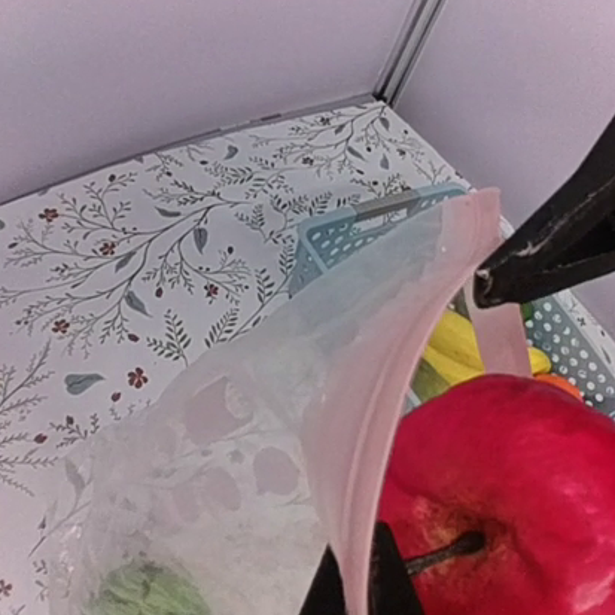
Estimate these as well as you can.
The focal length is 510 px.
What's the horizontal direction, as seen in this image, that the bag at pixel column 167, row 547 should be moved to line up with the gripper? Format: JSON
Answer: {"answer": "right"}
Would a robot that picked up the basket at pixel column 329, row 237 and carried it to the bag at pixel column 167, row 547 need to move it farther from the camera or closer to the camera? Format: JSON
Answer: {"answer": "closer"}
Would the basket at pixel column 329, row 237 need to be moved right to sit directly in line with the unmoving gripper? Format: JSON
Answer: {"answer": true}
